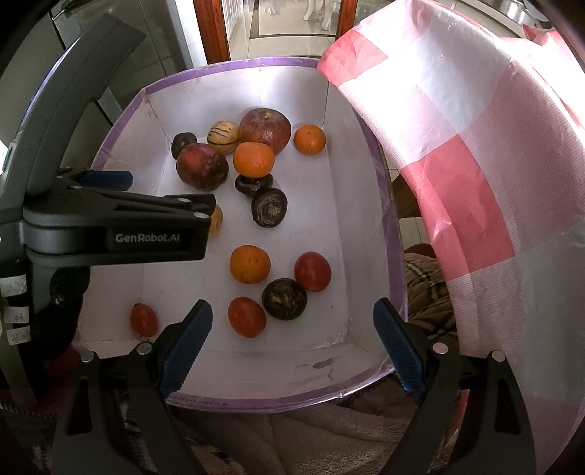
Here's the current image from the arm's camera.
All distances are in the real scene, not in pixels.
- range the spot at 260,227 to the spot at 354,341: 6.2 inches
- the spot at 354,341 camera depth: 8.0 inches
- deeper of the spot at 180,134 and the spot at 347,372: the spot at 180,134
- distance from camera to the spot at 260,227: 9.9 inches
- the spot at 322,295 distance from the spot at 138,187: 10.1 inches
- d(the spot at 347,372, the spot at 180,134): 13.3 inches
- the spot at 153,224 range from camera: 3.1 inches
